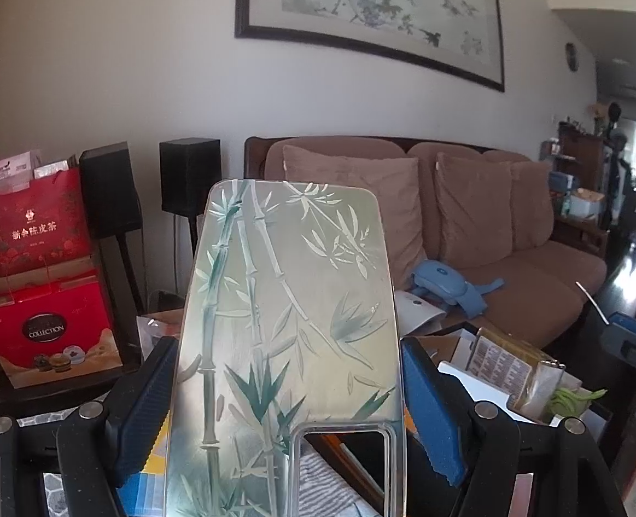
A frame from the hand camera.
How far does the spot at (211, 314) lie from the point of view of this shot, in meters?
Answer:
Looks like 0.11 m.
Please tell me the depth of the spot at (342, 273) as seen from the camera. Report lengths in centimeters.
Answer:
Around 12 cm.
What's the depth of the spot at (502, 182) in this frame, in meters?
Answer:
It's about 1.46 m away.
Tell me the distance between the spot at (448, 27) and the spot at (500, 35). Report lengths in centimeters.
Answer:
approx 56 cm
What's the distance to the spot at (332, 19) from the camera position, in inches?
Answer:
About 44 in from the camera.
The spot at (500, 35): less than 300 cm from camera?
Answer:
yes
